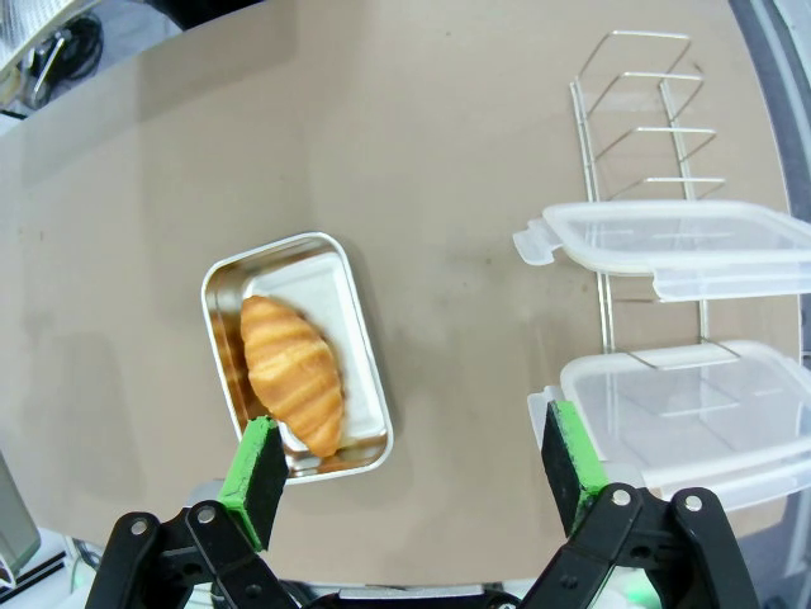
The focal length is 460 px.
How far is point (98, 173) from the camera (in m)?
0.423
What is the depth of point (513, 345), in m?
0.367
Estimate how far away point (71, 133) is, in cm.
43.0
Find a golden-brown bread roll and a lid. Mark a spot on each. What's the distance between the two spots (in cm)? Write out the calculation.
Golden-brown bread roll: at (294, 379), depth ≈ 34.6 cm
Lid: at (707, 267), depth ≈ 19.3 cm
Difference in the image plane ≈ 24.6 cm
Depth difference = 34.6 - 19.3 = 15.3 cm
Total distance = sqrt(difference in the image plane^2 + depth difference^2) = sqrt(24.6^2 + 15.3^2) = 29.0 cm
